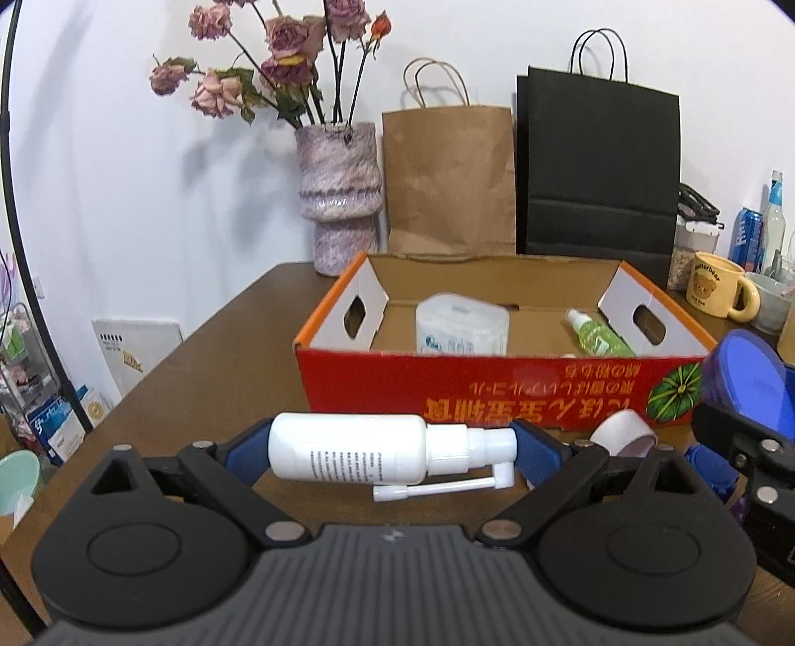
(1) Tell me if the white container seen at (453, 324) would slide into a 3 centimeters opening without touching the sides. (Y/N)
Solution: N
(2) From the camera, how far is the red cardboard box seen at (360, 362) (centimeters)?
Solution: 24.3 centimeters or so.
(3) What's the length of the vector from the vase seen at (341, 196) to the green bottle seen at (597, 339) (centimeters)?
Solution: Roughly 39.6 centimeters.
